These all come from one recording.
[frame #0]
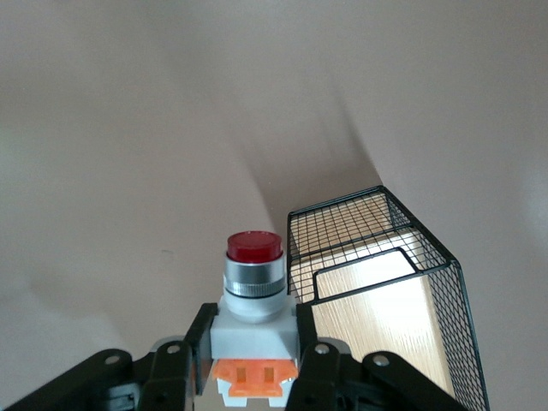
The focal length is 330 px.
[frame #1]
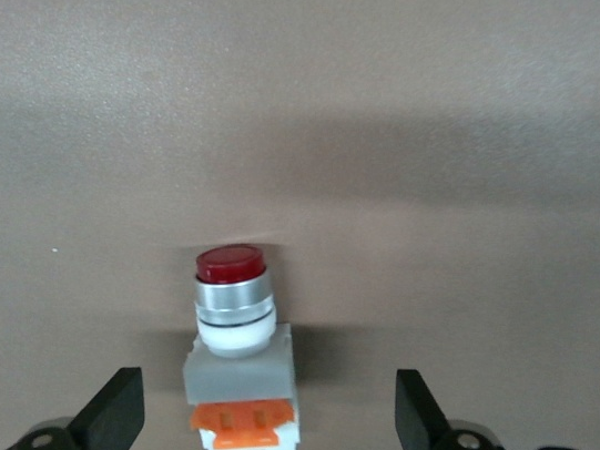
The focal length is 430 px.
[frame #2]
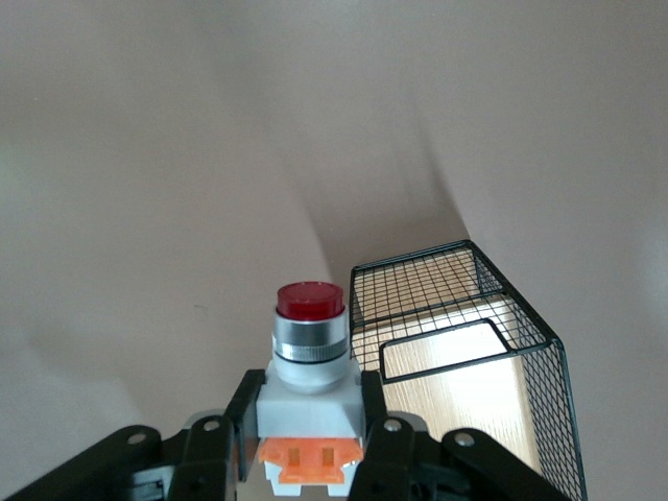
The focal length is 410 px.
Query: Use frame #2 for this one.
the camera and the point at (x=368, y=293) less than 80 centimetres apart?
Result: yes
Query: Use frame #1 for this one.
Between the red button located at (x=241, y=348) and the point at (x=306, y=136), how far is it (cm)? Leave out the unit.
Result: 8
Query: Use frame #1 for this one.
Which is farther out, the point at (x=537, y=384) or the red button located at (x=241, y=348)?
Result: point at (x=537, y=384)
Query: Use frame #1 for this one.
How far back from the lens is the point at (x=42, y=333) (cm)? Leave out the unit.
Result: 17
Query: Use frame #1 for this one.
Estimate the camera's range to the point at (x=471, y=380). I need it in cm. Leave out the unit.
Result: 18
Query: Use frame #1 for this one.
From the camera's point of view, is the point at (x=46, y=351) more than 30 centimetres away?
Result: no
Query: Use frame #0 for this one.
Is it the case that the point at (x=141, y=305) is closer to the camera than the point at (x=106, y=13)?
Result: no
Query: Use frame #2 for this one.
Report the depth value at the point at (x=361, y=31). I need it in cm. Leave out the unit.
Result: 45
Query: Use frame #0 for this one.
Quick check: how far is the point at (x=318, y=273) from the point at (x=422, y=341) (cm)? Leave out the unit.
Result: 18
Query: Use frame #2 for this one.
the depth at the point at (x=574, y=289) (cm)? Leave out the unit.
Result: 52
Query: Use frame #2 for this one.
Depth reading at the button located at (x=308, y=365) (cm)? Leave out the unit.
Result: 14
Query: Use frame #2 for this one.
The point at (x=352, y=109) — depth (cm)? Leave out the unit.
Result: 47
